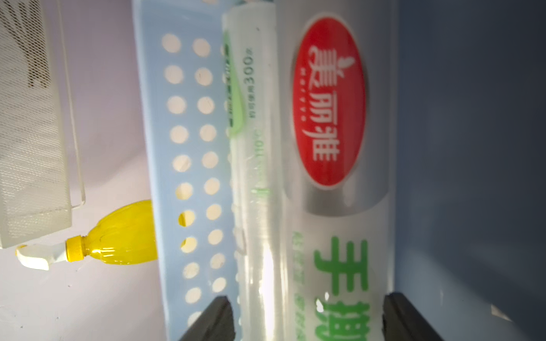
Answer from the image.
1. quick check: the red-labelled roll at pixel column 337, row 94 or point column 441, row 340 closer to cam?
Point column 441, row 340.
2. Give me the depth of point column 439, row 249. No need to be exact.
~0.10 metres.
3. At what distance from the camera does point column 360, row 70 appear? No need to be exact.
~0.08 metres.
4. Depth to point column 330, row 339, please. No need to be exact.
~0.09 metres.
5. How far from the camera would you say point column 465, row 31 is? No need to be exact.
~0.08 metres.
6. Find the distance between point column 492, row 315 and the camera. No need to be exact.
~0.09 metres.
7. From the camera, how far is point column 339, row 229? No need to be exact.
~0.09 metres.
